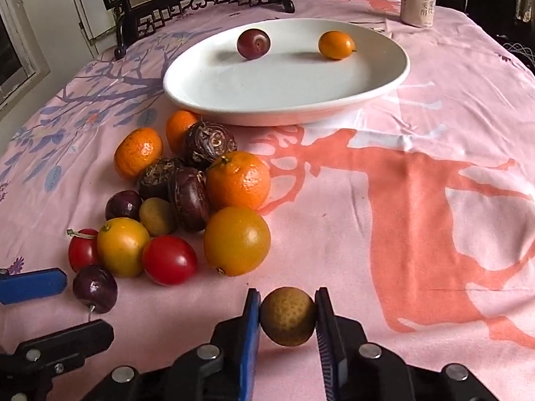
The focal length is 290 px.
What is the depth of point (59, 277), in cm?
14.5
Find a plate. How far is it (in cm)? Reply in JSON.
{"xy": [364, 82], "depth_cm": 25.6}
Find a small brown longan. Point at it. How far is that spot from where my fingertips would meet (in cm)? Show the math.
Where the fingertips would meet: pixel (292, 304), depth ≈ 12.9 cm
Small brown longan: pixel (287, 316), depth ≈ 10.5 cm
Forward = object depth − fingertip depth = 10.5 − 12.9 = -2.4 cm
Right of the fingertips ≈ -0.2 cm
Down from the fingertips ≈ -0.2 cm
Distance = √(forward² + right² + down²) = √((-2.4)² + (-0.2)² + (-0.2)²) = 2.4 cm
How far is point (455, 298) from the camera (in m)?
0.137
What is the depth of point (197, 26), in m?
0.467
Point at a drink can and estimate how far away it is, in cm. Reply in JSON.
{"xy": [419, 3], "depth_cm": 35.5}
